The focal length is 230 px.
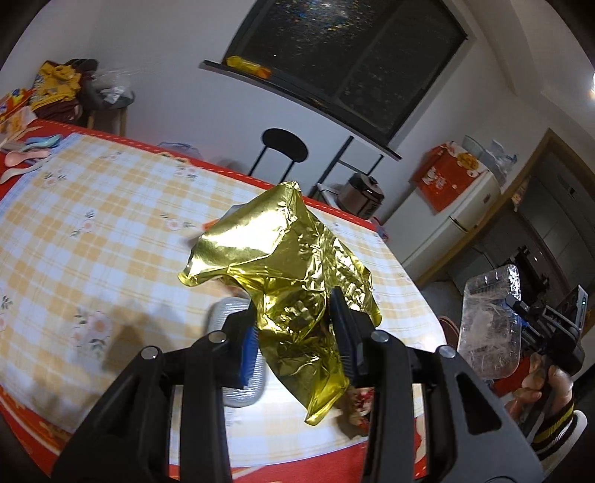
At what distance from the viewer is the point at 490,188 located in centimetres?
127.6

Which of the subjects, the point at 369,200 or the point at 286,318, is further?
the point at 369,200

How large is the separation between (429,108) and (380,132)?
0.478 metres

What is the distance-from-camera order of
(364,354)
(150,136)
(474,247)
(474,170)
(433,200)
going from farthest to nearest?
(474,247) → (433,200) → (474,170) → (150,136) → (364,354)

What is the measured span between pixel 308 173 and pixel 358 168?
409mm

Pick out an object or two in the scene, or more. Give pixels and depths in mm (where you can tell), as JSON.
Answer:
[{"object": "black stool", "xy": [283, 146], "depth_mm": 1046}, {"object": "grey tray", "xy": [255, 385], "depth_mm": 241}, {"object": "crumpled gold foil wrapper", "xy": [286, 268], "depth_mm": 114}, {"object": "checked table", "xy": [93, 238]}, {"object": "fridge", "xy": [465, 219], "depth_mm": 1495}, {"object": "container", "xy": [489, 323]}]

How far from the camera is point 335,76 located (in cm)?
120.2

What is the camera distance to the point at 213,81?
94.3 centimetres

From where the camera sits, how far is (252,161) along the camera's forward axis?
4.581ft

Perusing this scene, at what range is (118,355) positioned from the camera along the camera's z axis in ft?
0.610

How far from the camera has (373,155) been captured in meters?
1.620

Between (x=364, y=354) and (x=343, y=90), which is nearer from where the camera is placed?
(x=364, y=354)

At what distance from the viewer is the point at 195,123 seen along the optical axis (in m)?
1.085

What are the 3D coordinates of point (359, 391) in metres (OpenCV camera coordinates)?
(0.093, 0.231, 0.282)

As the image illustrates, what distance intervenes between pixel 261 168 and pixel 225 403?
1.441 meters

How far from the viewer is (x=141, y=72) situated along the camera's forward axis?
73.9cm

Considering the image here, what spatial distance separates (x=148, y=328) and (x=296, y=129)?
4.435 ft

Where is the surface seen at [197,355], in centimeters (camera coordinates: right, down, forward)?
(-3.4, 3.9, 6.5)
